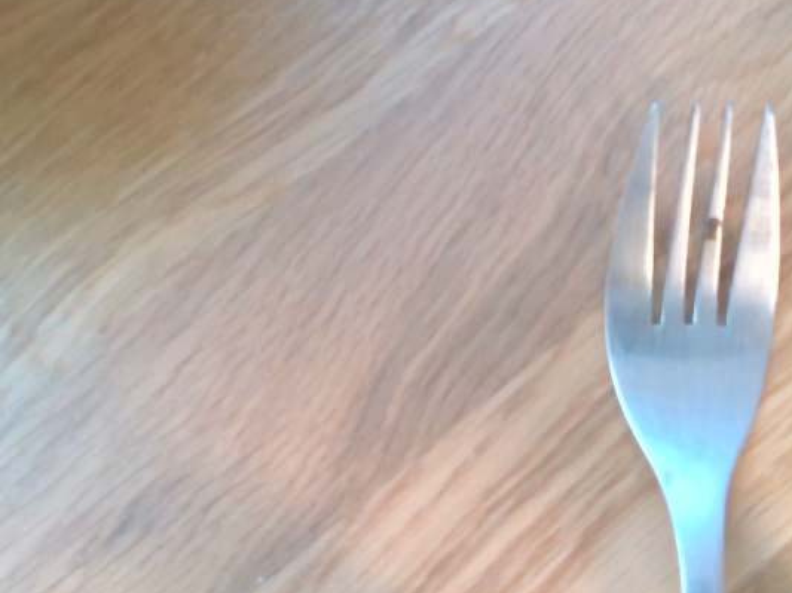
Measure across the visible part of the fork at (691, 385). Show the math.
Actual size ≈ 2.5 cm
Edge pixels: (612, 380), (762, 390)
Apparent size = √((762 - 612)² + (390 - 380)²) = 150 px
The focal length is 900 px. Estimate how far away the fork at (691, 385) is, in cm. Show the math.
Depth = focal length · actual size / apparent size = 900 · 2.5 / 150 = 15.0 cm
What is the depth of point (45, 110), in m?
0.156
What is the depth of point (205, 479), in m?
0.149
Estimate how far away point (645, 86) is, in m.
0.158
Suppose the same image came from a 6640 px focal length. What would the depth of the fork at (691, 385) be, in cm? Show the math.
Depth = focal length · actual size / apparent size = 6640 · 2.5 / 150 = 110.7 cm
